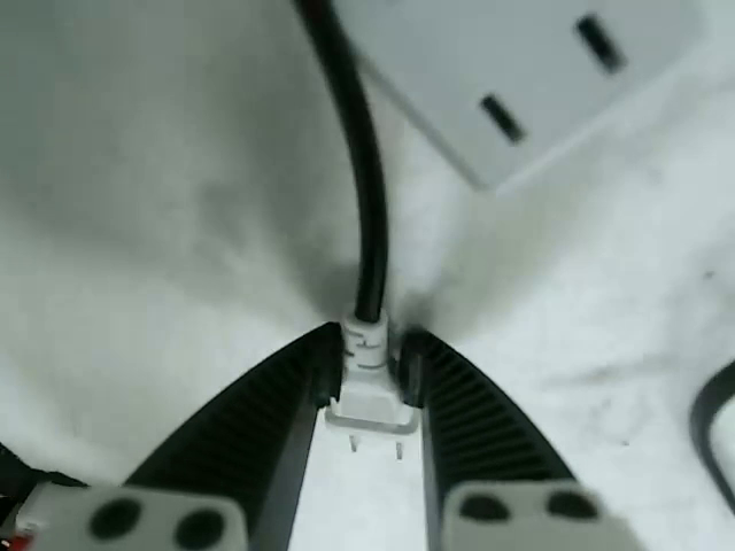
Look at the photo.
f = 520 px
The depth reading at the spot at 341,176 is 95 mm.
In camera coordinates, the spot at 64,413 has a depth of 170 mm.
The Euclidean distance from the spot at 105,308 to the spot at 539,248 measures 105 mm.
